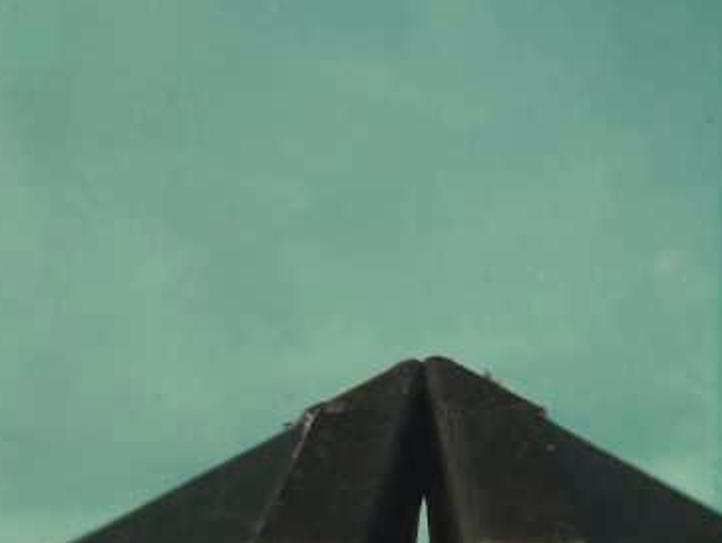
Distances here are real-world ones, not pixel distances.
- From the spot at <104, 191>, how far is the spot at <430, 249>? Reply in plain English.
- roughly 98mm
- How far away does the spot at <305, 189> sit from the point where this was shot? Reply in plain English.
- Maybe 385mm.
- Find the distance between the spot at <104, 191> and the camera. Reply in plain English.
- That's 384mm.
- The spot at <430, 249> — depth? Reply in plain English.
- Around 390mm.
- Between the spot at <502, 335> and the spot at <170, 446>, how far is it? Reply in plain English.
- About 109mm.
